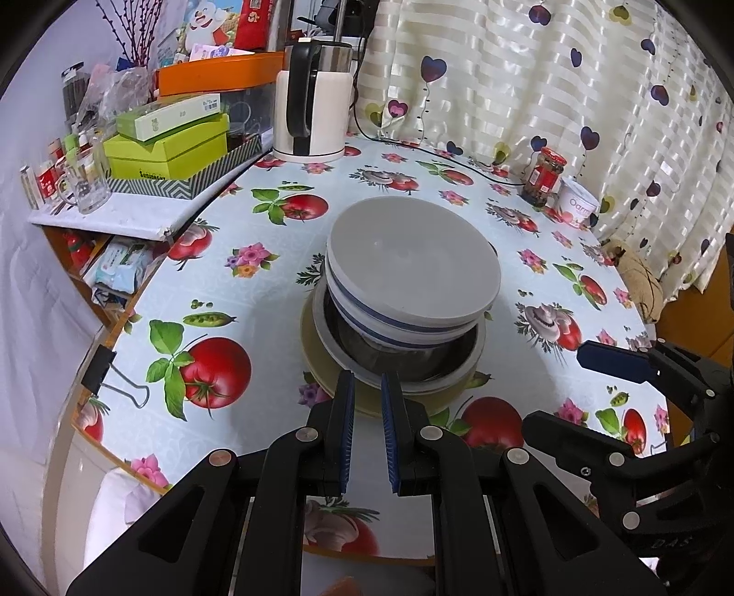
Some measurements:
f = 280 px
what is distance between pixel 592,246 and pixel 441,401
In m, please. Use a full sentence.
From pixel 592,246 to pixel 441,401 it is 0.585 m.

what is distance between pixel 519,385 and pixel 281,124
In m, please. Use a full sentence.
From pixel 519,385 to pixel 281,124 it is 0.528 m.

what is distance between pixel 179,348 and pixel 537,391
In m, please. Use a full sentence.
From pixel 179,348 to pixel 537,391 it is 0.346 m.

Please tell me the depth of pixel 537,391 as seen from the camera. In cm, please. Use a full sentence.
Seen from the camera, pixel 537,391 lies at a depth of 23.8 cm.

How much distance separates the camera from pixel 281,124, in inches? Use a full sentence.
Along the camera's viewing axis, pixel 281,124 is 16.1 in out.

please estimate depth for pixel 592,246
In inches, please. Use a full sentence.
The camera is separated from pixel 592,246 by 18.7 in.

